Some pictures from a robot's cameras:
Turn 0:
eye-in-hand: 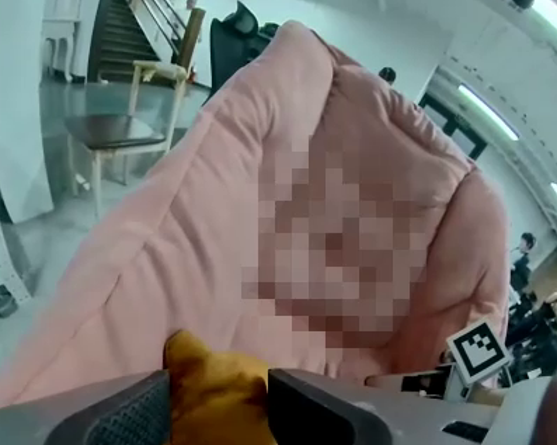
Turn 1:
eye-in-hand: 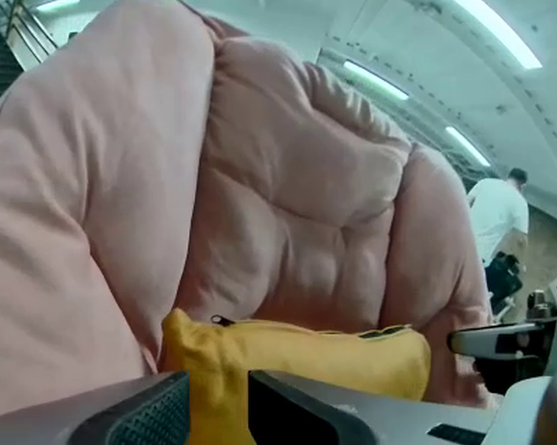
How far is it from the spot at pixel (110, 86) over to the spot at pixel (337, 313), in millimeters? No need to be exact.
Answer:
360 millimetres
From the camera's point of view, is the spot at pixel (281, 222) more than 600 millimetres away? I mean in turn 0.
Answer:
no
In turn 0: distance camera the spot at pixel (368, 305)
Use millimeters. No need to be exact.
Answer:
415 millimetres
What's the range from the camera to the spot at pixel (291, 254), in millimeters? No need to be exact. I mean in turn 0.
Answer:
373 millimetres
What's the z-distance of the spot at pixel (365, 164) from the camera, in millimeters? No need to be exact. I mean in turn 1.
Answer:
305 millimetres
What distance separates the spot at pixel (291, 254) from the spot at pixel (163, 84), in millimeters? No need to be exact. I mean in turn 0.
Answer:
3496 millimetres
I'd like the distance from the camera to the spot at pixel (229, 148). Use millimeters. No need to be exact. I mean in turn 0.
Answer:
222 millimetres
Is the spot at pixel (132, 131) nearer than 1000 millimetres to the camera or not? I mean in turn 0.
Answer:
yes
